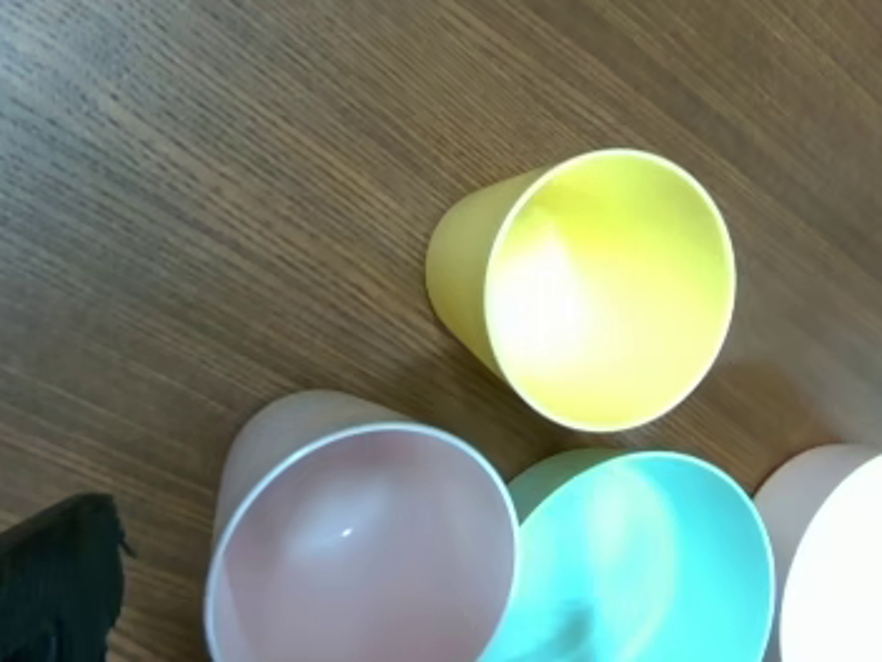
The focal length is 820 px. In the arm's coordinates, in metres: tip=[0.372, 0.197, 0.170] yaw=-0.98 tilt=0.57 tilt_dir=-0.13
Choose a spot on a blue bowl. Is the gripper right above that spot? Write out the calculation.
Blue bowl: at (640, 618)
Spot straight below the gripper: (289, 329)
Gap right in the image ≈ 0.137 m
Gap up in the image ≈ -0.122 m
Image right, in the arm's axes = (cos(yaw), sin(yaw)) = (cos(-0.98), sin(-0.98)) = (0.557, -0.830)
Image up, in the arm's axes = (-sin(yaw), cos(yaw)) = (0.830, 0.557)
Move = gap right × image right + gap up × image up = 0.137 × (0.557, -0.830) + (-0.122) × (0.830, 0.557) = (-0.025, -0.182) m
Goal = tip + move = (0.372, 0.197) + (-0.025, -0.182) = (0.347, 0.015) m
Length of the move = √((-0.025)² + (-0.182)²) = 0.184 m
Lined up (within 0.02 m)? 0.184 ≥ 0.02, so no
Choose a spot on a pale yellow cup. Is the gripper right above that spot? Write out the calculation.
Pale yellow cup: at (577, 262)
Spot straight below the gripper: (289, 329)
Gap right in the image ≈ 0.097 m
Gap up in the image ≈ 0.022 m
Image right, in the arm's axes = (cos(yaw), sin(yaw)) = (cos(-0.98), sin(-0.98)) = (0.557, -0.830)
Image up, in the arm's axes = (-sin(yaw), cos(yaw)) = (0.830, 0.557)
Move = gap right × image right + gap up × image up = 0.097 × (0.557, -0.830) + 0.022 × (0.830, 0.557) = (0.072, -0.068) m
Goal = tip + move = (0.372, 0.197) + (0.072, -0.068) = (0.444, 0.129) m
Length of the move = √(0.072² + (-0.068)²) = 0.099 m
Lined up (within 0.02 m)? 0.099 ≥ 0.02, so no
